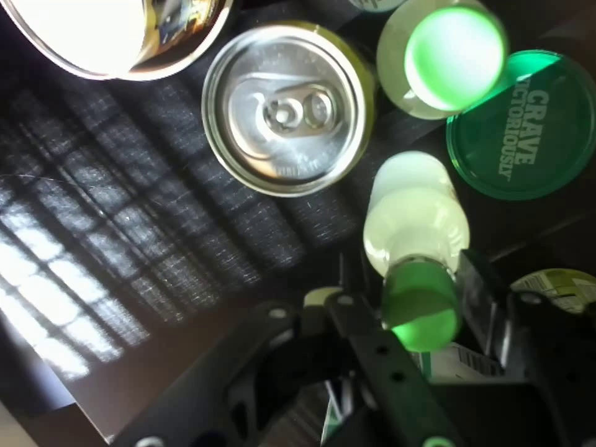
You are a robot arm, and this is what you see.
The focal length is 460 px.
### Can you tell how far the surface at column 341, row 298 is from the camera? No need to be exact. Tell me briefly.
Roughly 5in from the viewpoint.

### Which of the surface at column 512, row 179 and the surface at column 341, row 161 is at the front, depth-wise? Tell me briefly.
Looks like the surface at column 341, row 161.

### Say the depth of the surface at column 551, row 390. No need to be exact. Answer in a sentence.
It's 3in away.

